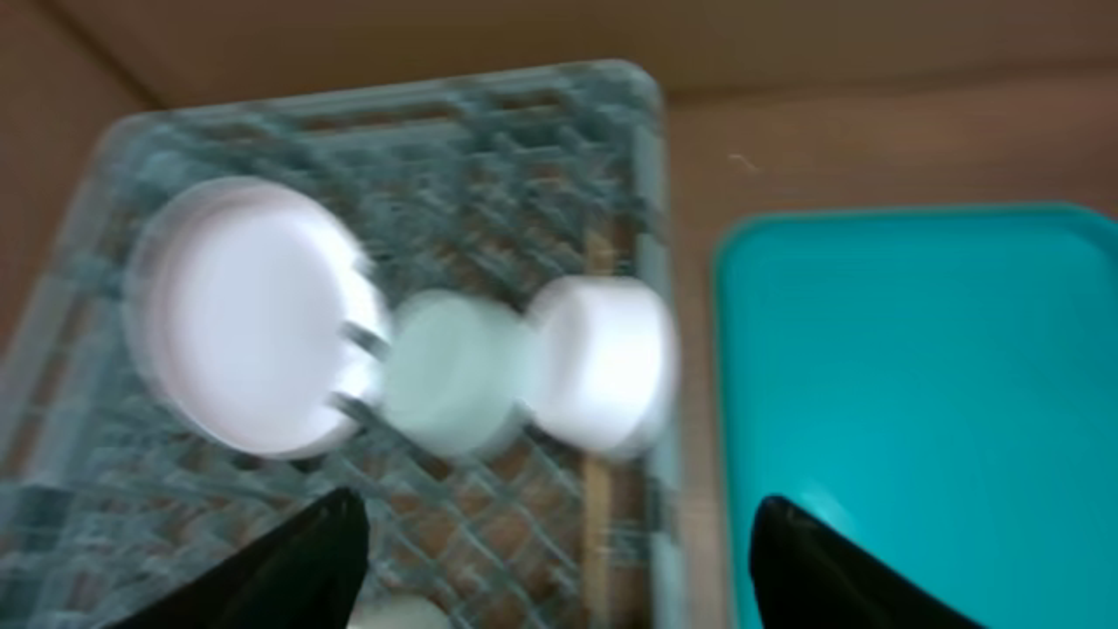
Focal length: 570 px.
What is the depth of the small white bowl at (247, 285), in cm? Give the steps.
Actual size ~ 17.1 cm
Edge pixels: (176, 407), (344, 227)
Apparent size = sqrt((344 - 176)**2 + (407 - 227)**2) = 246 px
Distance = focal length * actual size / apparent size = 570 * 17.1 / 246 = 39.6 cm
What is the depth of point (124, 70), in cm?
59.0
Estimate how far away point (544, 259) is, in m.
0.49
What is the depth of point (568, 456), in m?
0.42
